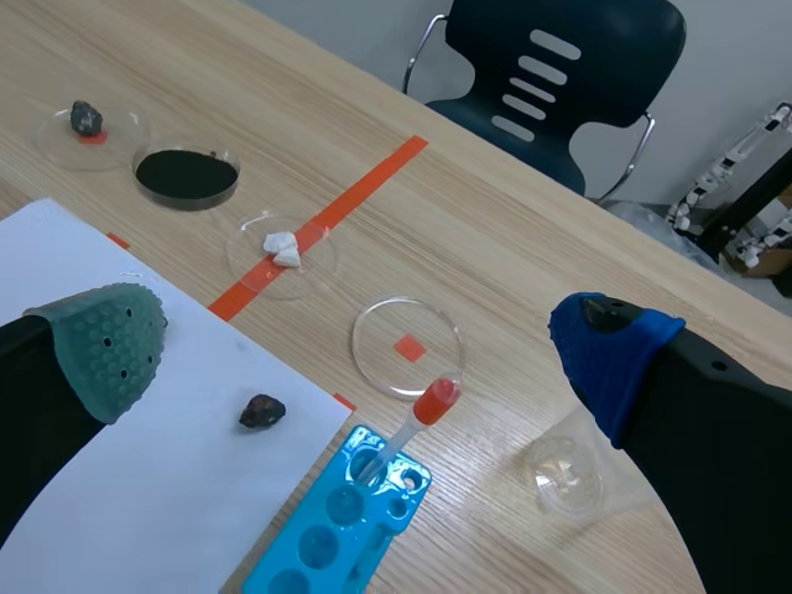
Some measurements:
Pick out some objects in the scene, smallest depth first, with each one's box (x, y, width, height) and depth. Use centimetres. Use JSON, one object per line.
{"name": "dropper with red bulb", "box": [358, 374, 104, 111], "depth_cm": 19.2}
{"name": "blue test tube rack", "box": [243, 426, 189, 168], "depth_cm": 22.8}
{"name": "white paper sheet", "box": [0, 199, 350, 395], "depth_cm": 28.3}
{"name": "clear plastic beaker", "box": [528, 406, 132, 117], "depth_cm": 30.3}
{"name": "dark gray rock", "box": [239, 394, 47, 34], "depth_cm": 30.6}
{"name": "clear glass petri dish", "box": [351, 296, 116, 105], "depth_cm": 38.6}
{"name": "white stone", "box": [273, 246, 28, 23], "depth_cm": 39.4}
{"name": "white stone", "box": [262, 231, 35, 23], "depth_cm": 39.6}
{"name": "clear glass petri dish", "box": [226, 210, 112, 89], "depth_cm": 40.8}
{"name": "dark gray rock", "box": [69, 100, 34, 36], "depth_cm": 41.8}
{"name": "dish of black powder", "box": [135, 150, 104, 50], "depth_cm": 42.2}
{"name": "clear glass petri dish", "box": [33, 105, 117, 66], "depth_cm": 44.6}
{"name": "dark chair", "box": [402, 0, 284, 202], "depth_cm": 100.8}

